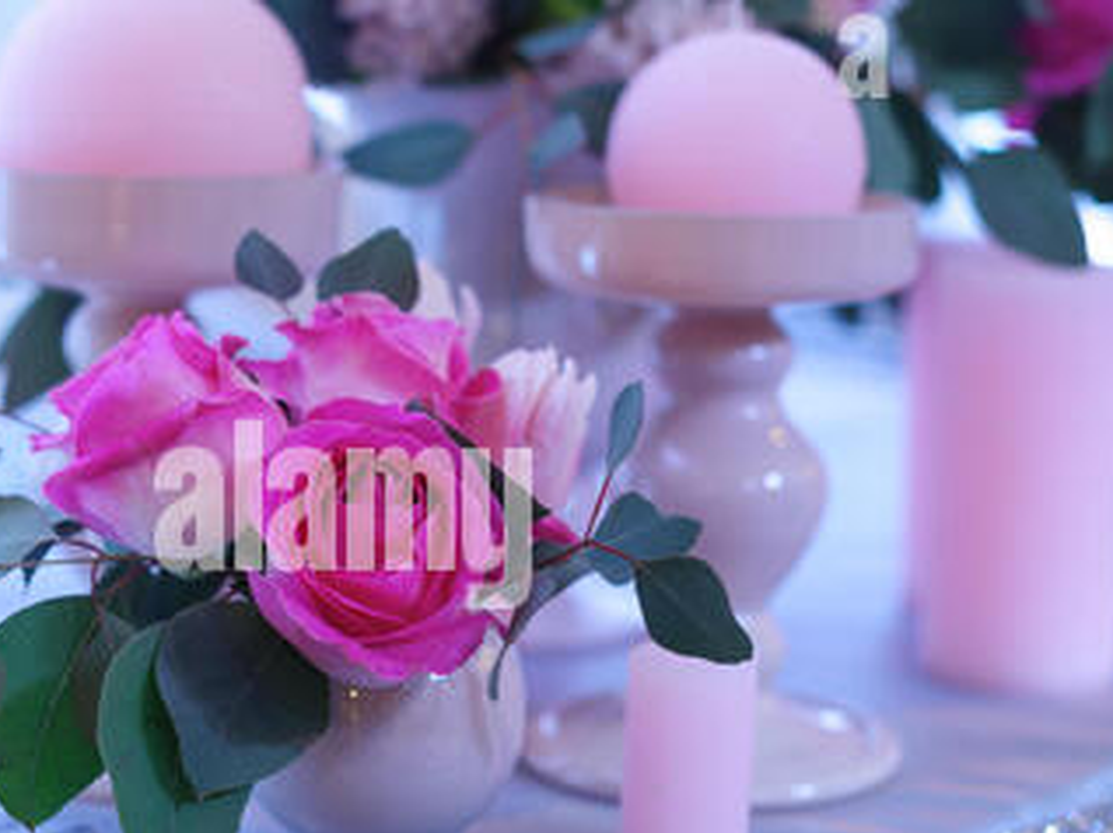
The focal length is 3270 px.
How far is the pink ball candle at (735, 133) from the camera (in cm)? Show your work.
Endpoints: (606, 138), (865, 140)
Physical size ≈ 8.1 cm
Apparent size = √((865 - 606)² + (140 - 138)²) = 259 px
Distance from the camera = focal length × physical size / apparent size = 3270 × 8.1 / 259 = 102.3 cm
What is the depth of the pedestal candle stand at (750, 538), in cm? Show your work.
Endpoints: (766, 219), (758, 807)
Physical size ≈ 19.3 cm
Apparent size = √((766 - 758)² + (807 - 219)²) = 588 px
Distance from the camera = focal length × physical size / apparent size = 3270 × 19.3 / 588 = 107.3 cm
